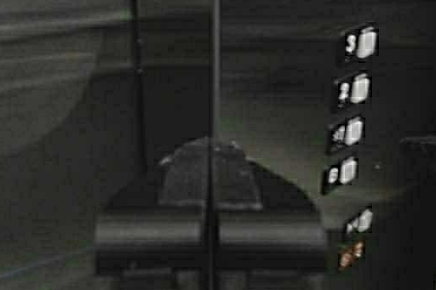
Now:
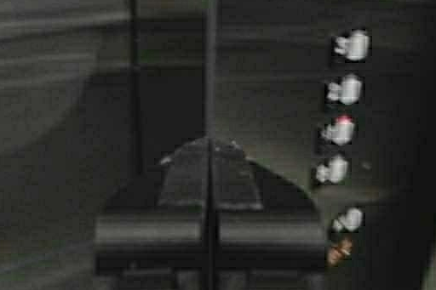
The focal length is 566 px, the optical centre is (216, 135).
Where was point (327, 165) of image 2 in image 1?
[339, 165]
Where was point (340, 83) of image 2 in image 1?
[351, 83]
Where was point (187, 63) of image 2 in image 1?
[191, 63]
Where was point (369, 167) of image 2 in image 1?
[379, 166]
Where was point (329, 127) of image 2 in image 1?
[342, 127]
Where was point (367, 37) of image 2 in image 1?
[375, 35]
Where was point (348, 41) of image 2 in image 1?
[358, 39]
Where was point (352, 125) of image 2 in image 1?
[360, 125]
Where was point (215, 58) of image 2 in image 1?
[220, 57]
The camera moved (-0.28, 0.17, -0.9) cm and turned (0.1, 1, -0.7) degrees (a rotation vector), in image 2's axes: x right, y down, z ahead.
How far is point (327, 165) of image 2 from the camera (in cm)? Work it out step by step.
Same point in image 1: (339, 165)
Lens distortion: small
Corrected for the turn = (339, 165) rotated by (-0.1, -1, 0.7) degrees = (328, 167)
Parallax in y = 167 - 165 = 2 px, too small to triangulate
Depth: about 50.0 cm
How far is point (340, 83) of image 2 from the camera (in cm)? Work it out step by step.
Same point in image 1: (351, 83)
Lens distortion: small
Corrected for the turn = (351, 83) rotated by (-0.1, -1, 0.7) degrees = (341, 86)
Parallax in y = 86 - 83 = 3 px, too small to triangulate
Depth: about 46.1 cm
